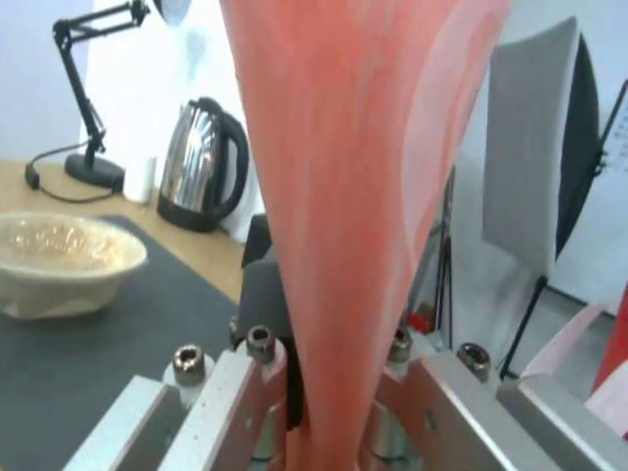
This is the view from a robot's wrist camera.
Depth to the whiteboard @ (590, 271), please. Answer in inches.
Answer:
82
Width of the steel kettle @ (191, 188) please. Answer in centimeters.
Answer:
19
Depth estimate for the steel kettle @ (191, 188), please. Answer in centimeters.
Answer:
83
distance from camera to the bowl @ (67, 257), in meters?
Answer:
0.49
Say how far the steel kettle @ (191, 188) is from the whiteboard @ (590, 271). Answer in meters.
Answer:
2.39
